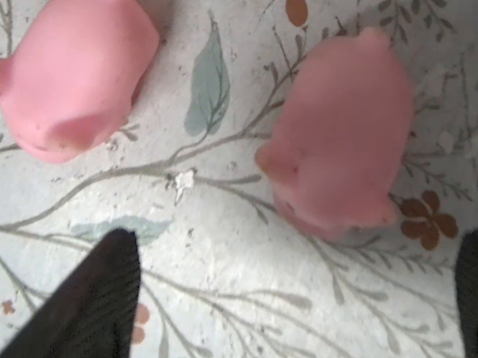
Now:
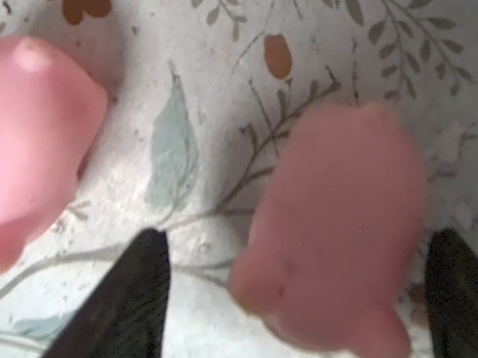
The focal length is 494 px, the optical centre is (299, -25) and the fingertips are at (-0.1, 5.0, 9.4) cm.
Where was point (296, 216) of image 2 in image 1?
[308, 114]
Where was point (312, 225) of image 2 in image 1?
[321, 121]
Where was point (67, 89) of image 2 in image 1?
[134, 16]
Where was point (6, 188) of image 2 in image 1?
[85, 89]
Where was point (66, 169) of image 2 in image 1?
[128, 84]
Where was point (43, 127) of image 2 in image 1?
[116, 41]
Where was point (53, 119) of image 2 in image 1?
[124, 36]
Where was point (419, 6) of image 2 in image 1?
out of view
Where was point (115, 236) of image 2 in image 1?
[158, 155]
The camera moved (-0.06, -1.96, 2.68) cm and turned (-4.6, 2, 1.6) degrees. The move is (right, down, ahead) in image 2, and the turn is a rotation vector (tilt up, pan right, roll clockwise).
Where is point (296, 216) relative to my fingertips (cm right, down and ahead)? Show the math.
In image 1: (308, 114)
Lens distortion: small
With the camera's turn undone = (308, 114) rotated by (4.6, -2, -1.6) degrees = (294, 72)
Parallax in y = 72 - 216 = -144 px
Pixels from centre = 72 - (-25) = 97 px
Depth = (focal length × move down - pixels from centre × move ahead) / parallax = (494 × (-1.96) - 97 × 2.68) / (-144) = (-968.24 - 259.96) / (-144) = -1228.2 / (-144) = 8.5 cm
Right of the camera ≈ 0.0 cm
Down from the camera ≈ 3.9 cm
Offset = (right, down, depth) - fingertips = (0.0, 3.9, 8.5) - (-0.1, 5.0, 9.4) = (0.1, -1.1, -0.9) cm
Between the fingers? maybe
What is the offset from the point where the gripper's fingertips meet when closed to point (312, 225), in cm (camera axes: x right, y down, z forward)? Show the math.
In image 1: (321, 121)
Lens distortion: small
With the camera's turn undone = (321, 121) rotated by (4.6, -2, -1.6) degrees = (307, 78)
Parallax in y = 78 - 225 = -147 px
Pixels from centre = 78 - (-25) = 103 px
Depth = (focal length × move down - pixels from centre × move ahead) / parallax = (494 × (-1.96) - 103 × 2.68) / (-147) = (-968.24 - 276.04) / (-147) = -1244.28 / (-147) = 8.5 cm
Right of the camera ≈ 0.2 cm
Down from the camera ≈ 4.0 cm
Offset = (right, down, depth) - fingertips = (0.2, 4.0, 8.5) - (-0.1, 5.0, 9.4) = (0.3, -1.0, -0.9) cm
Between the fingers? maybe
